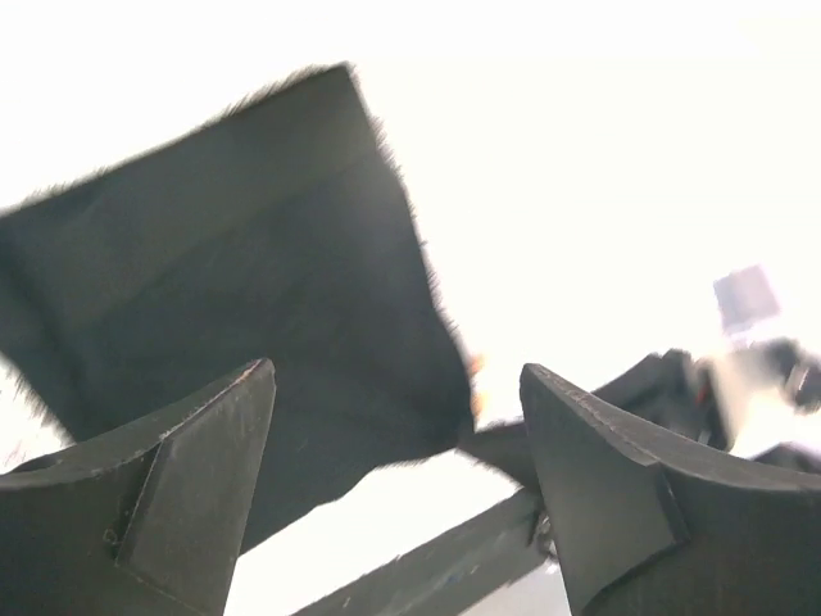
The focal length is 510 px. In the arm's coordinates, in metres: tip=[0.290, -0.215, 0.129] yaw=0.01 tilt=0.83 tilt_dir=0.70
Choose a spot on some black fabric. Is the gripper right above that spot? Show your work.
Black fabric: pixel (258, 238)
Where the gripper would land: (248, 284)
Gap right in the picture ~ 0.006 m
Gap up in the picture ~ 0.021 m
Picture right, in the arm's axes = (cos(yaw), sin(yaw)) = (cos(0.01), sin(0.01)) = (1.000, 0.010)
Picture up, in the arm's axes = (-sin(yaw), cos(yaw)) = (-0.010, 1.000)
Move = gap right * picture right + gap up * picture up = 0.006 * (1.000, 0.010) + 0.021 * (-0.010, 1.000) = (0.006, 0.021) m
Target = tip + move = (0.290, -0.215) + (0.006, 0.021) = (0.296, -0.194) m
Distance to move = sqrt(0.006**2 + 0.021**2) = 0.022 m
Lined up (within 0.02 m)? 0.022 >= 0.02, so no
